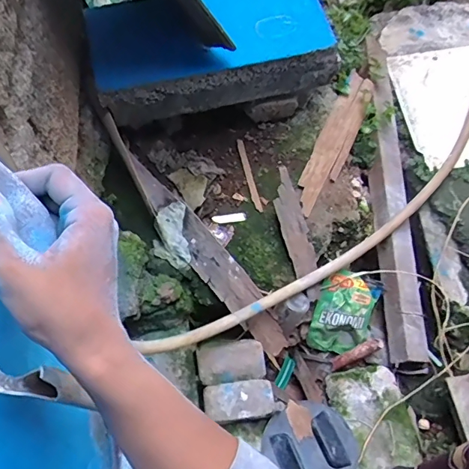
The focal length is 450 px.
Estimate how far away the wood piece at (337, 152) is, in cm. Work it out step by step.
Opposite edges: (368, 78), (301, 211)
Physical size ≈ 27.7 cm
Size in pixels = √((368 − 301)² + (211 − 78)²) = 149 px
Depth = focal length × physical size / size in pixels = 450 × 27.7 / 149 = 83.7 cm
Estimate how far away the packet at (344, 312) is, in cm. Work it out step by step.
Opposite edges: (348, 270), (324, 351)
Physical size ≈ 14.7 cm
Size in pixels = √((348 − 324)² + (351 − 270)²) = 84 px
Depth = focal length × physical size / size in pixels = 450 × 14.7 / 84 = 78.8 cm
